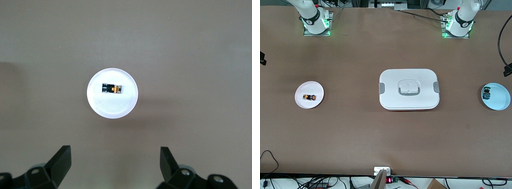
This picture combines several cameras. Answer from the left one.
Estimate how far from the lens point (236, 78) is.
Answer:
It's about 56.0 cm away.
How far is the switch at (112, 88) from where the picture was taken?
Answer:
That's 55.4 cm.
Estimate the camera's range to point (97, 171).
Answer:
Close to 61.4 cm.
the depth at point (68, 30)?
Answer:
Maybe 53.5 cm.
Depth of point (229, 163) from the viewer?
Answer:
Roughly 60.8 cm.
